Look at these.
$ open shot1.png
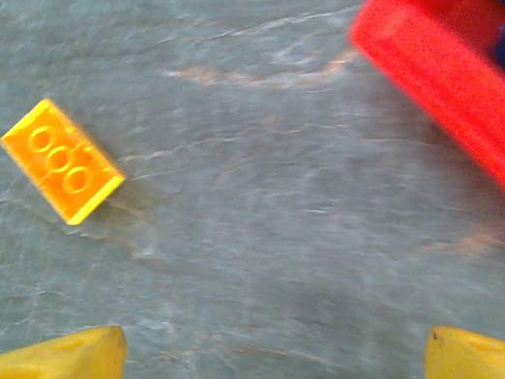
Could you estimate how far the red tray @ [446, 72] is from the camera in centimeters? About 14.8 centimeters from the camera.
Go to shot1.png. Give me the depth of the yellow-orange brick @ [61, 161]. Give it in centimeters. It's 19.4 centimeters away.
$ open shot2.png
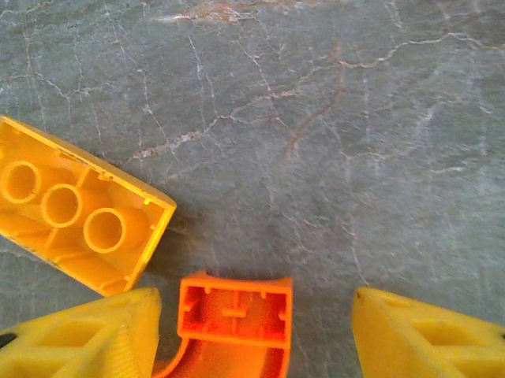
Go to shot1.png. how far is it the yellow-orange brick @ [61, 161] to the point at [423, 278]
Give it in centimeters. Around 18.3 centimeters.
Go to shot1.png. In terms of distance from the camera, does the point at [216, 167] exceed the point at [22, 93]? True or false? false
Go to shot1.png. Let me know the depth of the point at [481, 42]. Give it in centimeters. Approximately 18.6 centimeters.
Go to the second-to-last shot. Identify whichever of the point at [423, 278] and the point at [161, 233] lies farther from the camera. The point at [161, 233], it's more distant.
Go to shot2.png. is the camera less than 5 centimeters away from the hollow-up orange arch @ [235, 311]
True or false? false
